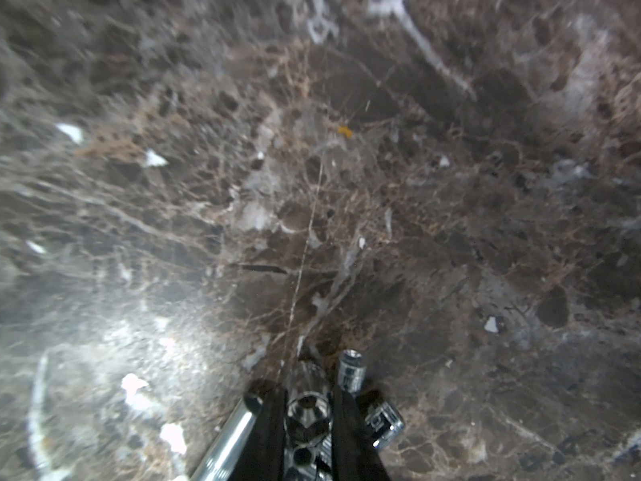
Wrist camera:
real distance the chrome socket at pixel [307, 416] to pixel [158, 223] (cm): 8
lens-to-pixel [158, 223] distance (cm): 10
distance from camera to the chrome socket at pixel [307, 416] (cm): 9
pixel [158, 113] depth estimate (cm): 9
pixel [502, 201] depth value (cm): 12
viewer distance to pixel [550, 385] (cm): 13
